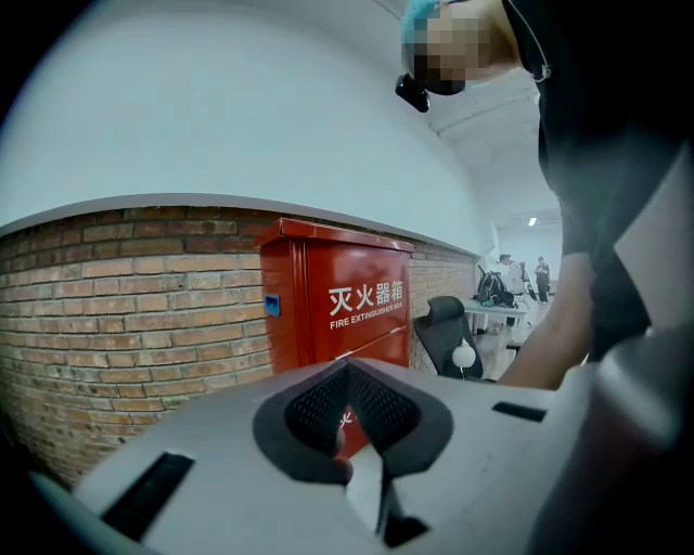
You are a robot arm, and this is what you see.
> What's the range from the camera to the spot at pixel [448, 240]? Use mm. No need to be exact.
Somewhere near 1280 mm.
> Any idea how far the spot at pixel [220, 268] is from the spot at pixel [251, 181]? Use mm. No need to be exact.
Roughly 287 mm.
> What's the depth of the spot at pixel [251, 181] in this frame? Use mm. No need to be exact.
Roughly 392 mm from the viewpoint.
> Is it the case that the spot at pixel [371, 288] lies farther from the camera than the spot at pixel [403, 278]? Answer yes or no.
no
